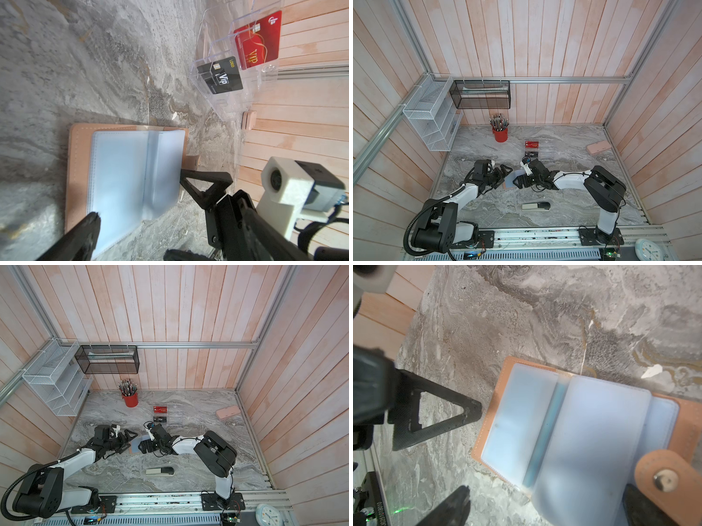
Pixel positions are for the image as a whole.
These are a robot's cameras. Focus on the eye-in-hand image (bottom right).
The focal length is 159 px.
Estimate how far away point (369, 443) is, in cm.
12.4
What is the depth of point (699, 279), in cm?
10.4
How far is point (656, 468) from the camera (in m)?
0.09
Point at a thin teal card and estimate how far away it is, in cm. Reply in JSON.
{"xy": [545, 431], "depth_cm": 12.5}
